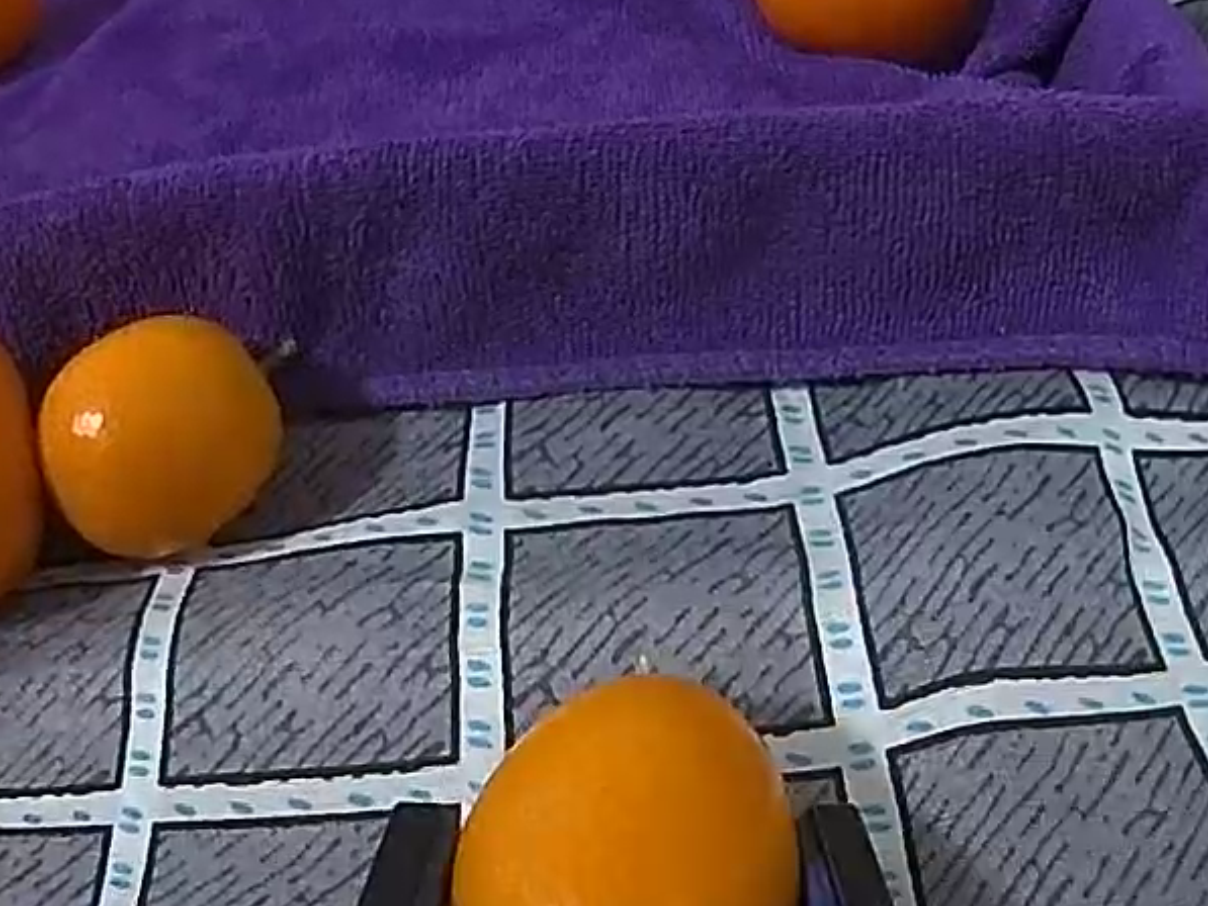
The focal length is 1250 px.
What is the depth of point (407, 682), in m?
0.144
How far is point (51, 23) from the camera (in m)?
0.278
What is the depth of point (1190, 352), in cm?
16.1
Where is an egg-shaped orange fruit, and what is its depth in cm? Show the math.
Position in the image: (628, 880)
Edge pixels: (452, 878), (802, 878)
Size in the image = 802 - 452 = 350 px
Physical size ≈ 3.0 cm
Distance = focal length * physical size / size in the image = 1250 * 3.0 / 350 = 10.7 cm
